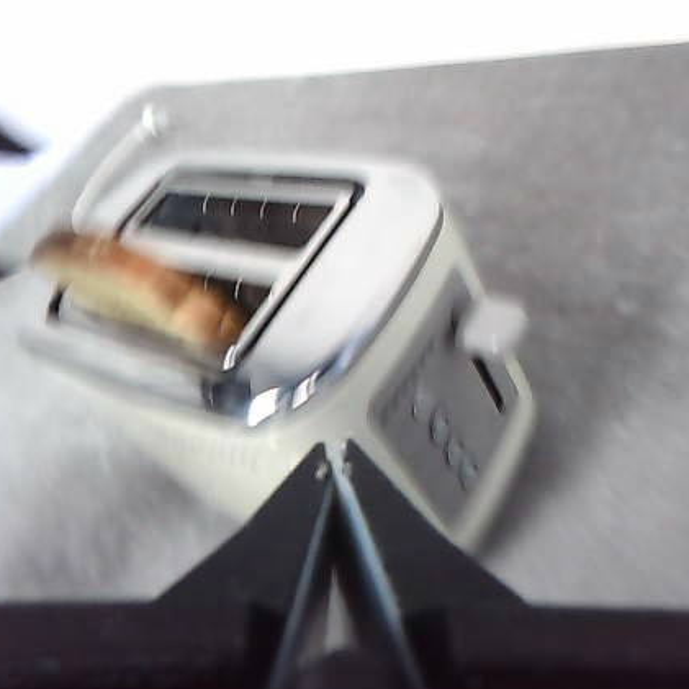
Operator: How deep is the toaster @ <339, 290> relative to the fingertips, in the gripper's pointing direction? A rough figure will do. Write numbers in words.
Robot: eighteen centimetres
